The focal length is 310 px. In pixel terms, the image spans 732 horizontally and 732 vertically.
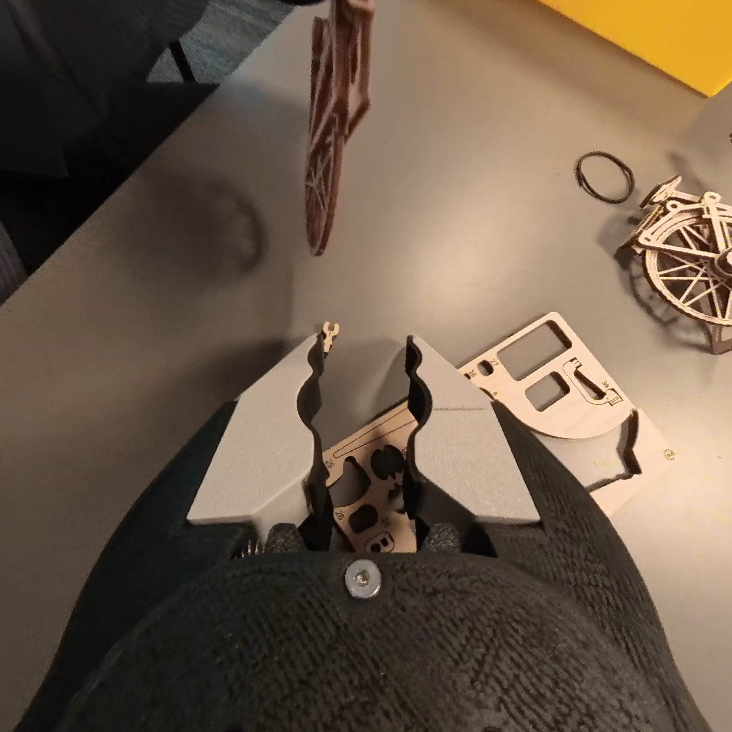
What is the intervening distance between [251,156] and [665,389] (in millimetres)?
267

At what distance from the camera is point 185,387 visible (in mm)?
146

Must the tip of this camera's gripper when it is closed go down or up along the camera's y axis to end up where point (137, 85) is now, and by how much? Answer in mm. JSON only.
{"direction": "up", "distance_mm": 207}

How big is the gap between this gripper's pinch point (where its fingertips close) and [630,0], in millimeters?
311

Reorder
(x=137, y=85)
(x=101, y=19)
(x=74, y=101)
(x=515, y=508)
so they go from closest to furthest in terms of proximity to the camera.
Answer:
(x=515, y=508)
(x=101, y=19)
(x=74, y=101)
(x=137, y=85)

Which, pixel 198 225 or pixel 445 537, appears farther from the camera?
pixel 198 225

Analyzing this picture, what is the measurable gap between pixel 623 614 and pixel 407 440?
0.10 metres

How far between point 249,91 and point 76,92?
10.6cm

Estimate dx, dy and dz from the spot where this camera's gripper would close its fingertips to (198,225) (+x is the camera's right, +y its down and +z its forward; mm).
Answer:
(-93, -64, 18)

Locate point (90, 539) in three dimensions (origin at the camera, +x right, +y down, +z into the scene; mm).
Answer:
(-113, 71, 126)

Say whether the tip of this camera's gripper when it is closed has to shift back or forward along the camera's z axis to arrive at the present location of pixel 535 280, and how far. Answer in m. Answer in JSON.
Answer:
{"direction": "forward", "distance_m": 0.021}

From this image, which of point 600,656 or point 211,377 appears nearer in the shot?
point 600,656

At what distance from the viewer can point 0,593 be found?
119 millimetres

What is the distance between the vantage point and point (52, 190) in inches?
8.98

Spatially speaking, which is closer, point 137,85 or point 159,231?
point 159,231

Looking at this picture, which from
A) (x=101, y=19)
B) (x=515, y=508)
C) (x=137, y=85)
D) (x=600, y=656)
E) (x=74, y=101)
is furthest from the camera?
(x=137, y=85)

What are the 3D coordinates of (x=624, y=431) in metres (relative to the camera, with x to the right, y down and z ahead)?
(0.129, 0.033, 0.153)

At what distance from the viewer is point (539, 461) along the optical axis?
75 mm

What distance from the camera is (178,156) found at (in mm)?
183

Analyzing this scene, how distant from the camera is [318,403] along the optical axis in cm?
11.3

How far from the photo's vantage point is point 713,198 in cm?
17.3

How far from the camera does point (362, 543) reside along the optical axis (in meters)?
0.13

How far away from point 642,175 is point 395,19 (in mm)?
212

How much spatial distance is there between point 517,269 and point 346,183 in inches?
4.46

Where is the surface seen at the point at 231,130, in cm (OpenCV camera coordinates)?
(-8.3, -14.7, 19.1)

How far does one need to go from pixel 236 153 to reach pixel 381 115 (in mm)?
98

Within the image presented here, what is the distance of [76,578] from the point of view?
0.401 feet
